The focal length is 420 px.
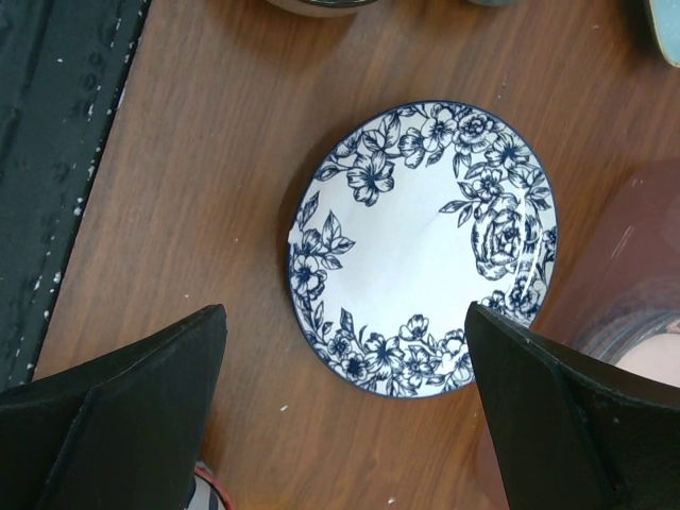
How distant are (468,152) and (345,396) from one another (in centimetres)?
20.7

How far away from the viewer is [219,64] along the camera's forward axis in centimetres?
25.1

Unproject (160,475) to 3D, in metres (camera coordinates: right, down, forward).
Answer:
(-0.044, 0.050, 0.098)

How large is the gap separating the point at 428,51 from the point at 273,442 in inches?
12.05

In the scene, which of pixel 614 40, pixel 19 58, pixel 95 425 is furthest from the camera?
pixel 614 40

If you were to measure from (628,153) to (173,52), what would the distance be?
1.229 ft

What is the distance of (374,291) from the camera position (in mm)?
306

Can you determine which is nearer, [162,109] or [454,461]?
[162,109]

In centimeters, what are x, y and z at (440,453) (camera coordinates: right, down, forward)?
(8.1, 17.0, 36.8)

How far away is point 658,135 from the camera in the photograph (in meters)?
0.375

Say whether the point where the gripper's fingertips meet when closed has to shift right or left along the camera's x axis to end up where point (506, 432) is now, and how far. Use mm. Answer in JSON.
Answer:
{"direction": "right", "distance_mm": 43}

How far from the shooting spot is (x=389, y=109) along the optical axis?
0.864ft

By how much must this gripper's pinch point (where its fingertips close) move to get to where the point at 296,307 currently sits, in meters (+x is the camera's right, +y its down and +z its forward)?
(-0.032, 0.012, 0.121)

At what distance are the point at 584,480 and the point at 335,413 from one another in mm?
269

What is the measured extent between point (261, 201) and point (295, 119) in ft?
0.189

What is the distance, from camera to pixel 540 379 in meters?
0.091

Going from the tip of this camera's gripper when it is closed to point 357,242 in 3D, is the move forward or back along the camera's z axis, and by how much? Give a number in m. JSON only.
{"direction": "forward", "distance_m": 0.144}

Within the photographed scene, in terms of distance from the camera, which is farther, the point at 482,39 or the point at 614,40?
the point at 614,40

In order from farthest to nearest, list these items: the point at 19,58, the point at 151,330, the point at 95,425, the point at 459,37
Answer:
the point at 459,37 > the point at 151,330 > the point at 19,58 > the point at 95,425

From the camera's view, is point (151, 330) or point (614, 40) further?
point (614, 40)

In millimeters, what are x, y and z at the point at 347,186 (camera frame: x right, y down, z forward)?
(0, -50, 280)

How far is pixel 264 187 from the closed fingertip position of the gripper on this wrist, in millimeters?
151

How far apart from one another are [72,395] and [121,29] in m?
0.236

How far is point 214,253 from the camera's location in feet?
0.894

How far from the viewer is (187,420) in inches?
4.46

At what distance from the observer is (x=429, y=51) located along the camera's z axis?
29.1 centimetres

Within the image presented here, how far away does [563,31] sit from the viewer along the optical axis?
1.055ft
